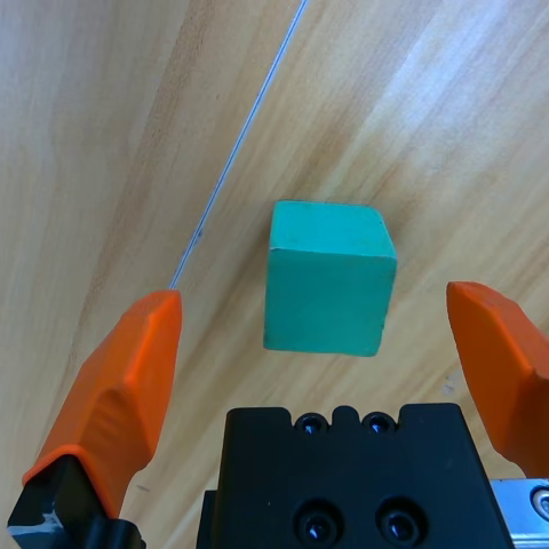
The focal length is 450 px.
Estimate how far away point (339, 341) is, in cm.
15.5
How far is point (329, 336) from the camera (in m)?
0.15
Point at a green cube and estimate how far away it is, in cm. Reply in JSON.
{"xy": [332, 257], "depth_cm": 13.9}
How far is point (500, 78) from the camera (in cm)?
14.9
